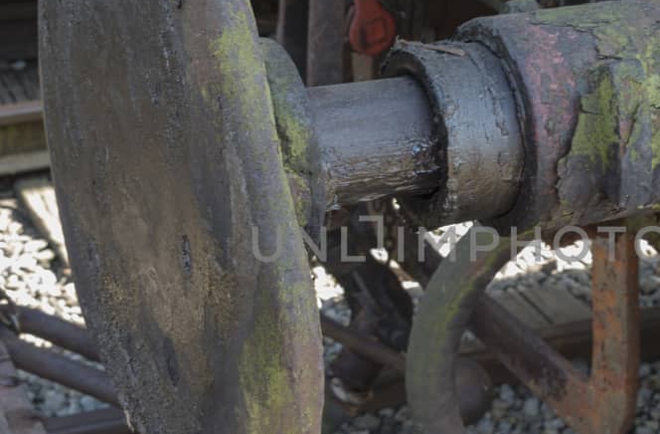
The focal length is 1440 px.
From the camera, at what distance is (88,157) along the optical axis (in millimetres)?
1963

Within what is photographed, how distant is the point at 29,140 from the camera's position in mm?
5109

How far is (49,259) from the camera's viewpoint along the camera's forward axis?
14.7 feet

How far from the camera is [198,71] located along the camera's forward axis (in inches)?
56.7

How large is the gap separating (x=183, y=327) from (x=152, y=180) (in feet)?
0.59

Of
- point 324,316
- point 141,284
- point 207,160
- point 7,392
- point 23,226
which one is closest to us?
point 207,160

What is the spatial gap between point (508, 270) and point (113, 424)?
1.36m

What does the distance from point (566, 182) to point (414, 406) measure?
0.94 meters

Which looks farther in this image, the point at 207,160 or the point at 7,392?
the point at 7,392

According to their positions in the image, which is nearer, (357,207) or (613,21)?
(613,21)

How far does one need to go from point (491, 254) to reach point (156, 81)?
92 cm

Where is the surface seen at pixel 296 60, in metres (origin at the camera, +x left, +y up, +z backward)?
(0.08, 0.37, -3.48)

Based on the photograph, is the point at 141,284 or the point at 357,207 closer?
the point at 141,284

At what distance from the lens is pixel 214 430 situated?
5.58 ft

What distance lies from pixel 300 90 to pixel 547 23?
353 millimetres

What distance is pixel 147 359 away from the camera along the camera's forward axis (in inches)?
76.1

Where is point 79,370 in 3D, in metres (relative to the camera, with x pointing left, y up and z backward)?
(0.52, -0.32, -3.06)

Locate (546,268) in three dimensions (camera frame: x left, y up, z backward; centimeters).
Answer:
(-64, -15, -421)

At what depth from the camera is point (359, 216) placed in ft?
9.46

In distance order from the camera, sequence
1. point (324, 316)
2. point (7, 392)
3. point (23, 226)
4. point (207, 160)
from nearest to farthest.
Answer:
point (207, 160) < point (7, 392) < point (324, 316) < point (23, 226)

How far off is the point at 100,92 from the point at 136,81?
0.16 meters

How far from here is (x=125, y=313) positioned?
6.53ft

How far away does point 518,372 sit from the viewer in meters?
2.83
